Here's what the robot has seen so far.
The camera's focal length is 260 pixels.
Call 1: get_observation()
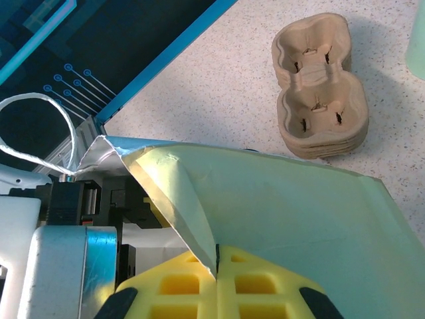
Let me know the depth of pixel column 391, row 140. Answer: 0.353 meters.
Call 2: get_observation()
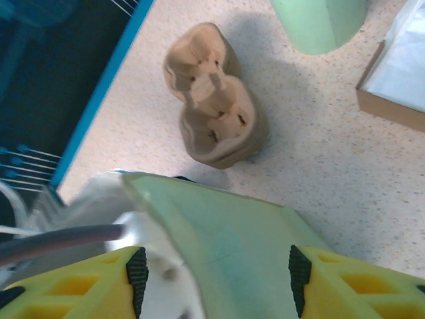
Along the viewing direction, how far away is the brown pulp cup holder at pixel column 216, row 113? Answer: 0.373 meters.
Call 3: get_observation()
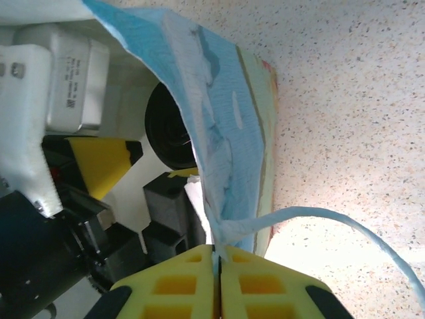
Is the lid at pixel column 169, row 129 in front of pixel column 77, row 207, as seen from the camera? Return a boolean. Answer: False
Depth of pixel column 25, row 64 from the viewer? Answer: 0.099 meters.
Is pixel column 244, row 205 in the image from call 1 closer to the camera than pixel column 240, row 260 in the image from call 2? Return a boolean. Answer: True
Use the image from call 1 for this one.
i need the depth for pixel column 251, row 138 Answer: 0.456 meters.
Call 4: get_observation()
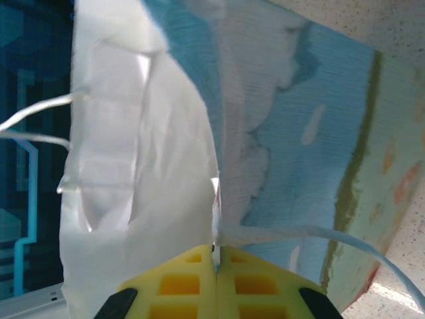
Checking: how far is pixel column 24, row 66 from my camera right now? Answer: 0.613 meters.
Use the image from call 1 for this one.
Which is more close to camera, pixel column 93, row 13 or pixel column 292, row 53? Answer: Pixel column 292, row 53.
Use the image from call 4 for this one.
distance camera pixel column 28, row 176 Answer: 0.654 meters.
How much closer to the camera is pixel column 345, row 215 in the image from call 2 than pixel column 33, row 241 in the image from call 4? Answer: 0.382 meters.
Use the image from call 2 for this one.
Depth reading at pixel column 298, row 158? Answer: 0.346 meters.
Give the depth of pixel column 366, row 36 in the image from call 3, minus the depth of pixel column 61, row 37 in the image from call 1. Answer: -0.308 meters.
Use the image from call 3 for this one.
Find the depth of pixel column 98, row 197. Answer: 0.210 meters.
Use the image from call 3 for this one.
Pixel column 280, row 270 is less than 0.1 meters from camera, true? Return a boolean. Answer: True
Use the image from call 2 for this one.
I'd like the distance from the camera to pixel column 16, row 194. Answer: 0.680 meters.
